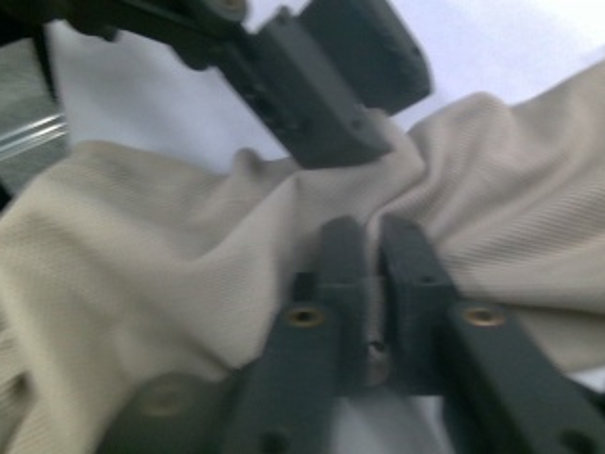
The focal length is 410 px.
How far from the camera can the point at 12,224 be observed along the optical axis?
0.107 meters

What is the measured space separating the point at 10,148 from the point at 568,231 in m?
1.309

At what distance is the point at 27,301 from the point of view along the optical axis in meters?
0.098

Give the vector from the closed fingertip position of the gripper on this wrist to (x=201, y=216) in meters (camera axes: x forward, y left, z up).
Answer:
(0.004, 0.044, 0.009)

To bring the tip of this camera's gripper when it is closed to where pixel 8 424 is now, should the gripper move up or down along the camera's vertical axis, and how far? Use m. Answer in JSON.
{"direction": "down", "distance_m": 0.039}

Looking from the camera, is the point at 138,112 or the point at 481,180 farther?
the point at 138,112

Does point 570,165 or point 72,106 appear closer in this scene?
point 570,165

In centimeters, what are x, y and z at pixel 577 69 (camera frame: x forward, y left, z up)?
(14.3, -10.1, 5.8)

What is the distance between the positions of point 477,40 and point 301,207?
109 millimetres

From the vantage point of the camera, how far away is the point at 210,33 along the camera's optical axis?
3.43 inches

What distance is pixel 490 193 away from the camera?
0.104 m

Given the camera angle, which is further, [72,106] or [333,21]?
[72,106]

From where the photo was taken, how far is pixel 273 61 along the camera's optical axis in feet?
0.292

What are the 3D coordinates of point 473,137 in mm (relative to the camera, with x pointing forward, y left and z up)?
(118, -51, 26)

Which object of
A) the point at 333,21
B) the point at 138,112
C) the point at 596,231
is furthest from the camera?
the point at 138,112

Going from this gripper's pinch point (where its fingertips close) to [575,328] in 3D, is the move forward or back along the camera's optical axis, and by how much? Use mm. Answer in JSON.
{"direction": "back", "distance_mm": 25}

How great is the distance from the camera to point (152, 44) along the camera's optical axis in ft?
0.601

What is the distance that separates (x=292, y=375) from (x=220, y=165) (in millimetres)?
92

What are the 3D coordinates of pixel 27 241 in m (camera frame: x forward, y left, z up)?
(0.104, 0.067, -0.003)

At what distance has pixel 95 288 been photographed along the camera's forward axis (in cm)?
10.4

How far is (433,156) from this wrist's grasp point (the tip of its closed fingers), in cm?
3.4

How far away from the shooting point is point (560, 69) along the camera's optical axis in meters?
0.144

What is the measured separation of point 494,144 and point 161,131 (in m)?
0.116

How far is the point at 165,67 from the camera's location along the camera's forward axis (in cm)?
17.4

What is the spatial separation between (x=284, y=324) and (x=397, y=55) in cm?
8.3

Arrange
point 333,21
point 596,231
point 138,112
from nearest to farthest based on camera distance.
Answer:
1. point 596,231
2. point 333,21
3. point 138,112

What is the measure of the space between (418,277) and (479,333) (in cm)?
1.6
